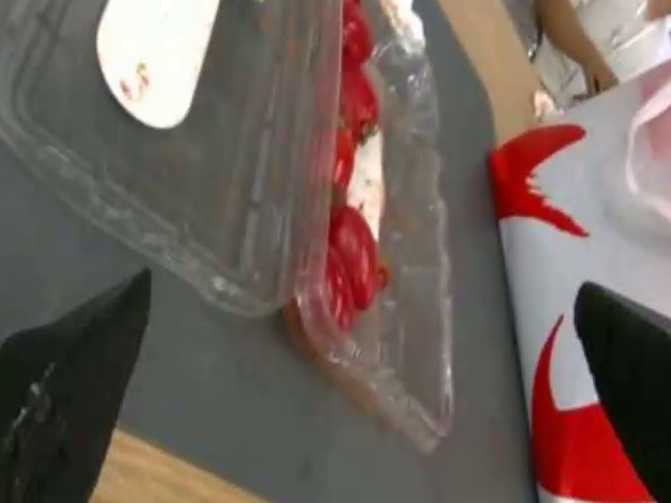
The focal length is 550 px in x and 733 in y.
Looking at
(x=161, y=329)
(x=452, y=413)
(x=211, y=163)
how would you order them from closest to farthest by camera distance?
1. (x=161, y=329)
2. (x=211, y=163)
3. (x=452, y=413)

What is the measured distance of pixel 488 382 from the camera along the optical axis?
1.199ft

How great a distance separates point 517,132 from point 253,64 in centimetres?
50.3

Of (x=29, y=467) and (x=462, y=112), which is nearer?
(x=29, y=467)

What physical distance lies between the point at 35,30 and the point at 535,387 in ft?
1.18

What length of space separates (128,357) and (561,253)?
1.219ft

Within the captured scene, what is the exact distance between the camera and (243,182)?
21.4 centimetres

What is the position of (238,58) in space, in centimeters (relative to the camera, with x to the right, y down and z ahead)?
(-4.1, -6.1, 23.3)

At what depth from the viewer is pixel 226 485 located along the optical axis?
0.554 feet

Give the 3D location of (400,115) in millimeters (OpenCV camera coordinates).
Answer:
(43, -67, 365)

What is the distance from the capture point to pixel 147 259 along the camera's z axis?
0.551ft

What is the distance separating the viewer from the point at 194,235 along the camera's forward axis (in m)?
0.18

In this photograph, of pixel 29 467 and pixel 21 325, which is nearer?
pixel 29 467

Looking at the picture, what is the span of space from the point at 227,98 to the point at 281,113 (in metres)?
0.03

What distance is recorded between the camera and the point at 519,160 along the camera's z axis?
47.9 centimetres

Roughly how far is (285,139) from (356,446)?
0.11m

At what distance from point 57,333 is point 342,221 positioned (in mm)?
153

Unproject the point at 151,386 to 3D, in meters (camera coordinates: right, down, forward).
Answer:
(-0.054, 0.030, 0.157)

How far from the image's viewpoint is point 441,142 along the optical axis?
423 millimetres

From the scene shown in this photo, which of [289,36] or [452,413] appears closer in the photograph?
[289,36]

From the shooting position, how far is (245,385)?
0.615 feet

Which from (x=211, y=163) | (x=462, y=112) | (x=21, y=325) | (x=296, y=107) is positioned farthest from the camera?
(x=462, y=112)

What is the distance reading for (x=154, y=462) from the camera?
5.95 inches
